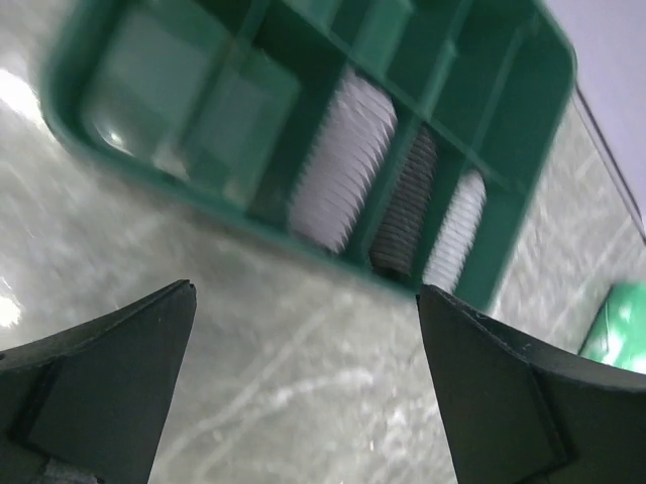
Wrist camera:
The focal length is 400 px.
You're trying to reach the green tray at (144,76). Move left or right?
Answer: Left
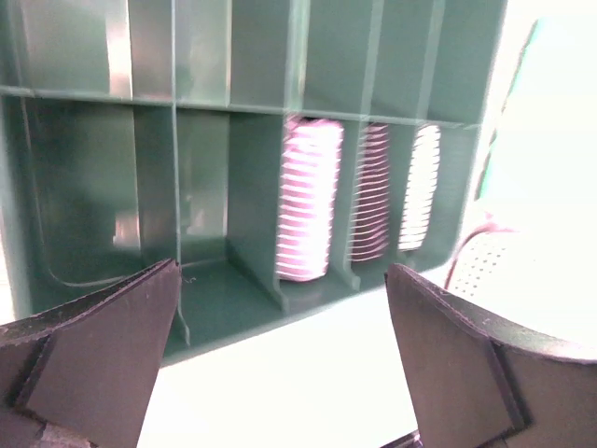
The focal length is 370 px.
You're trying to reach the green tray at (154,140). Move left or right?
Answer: Left
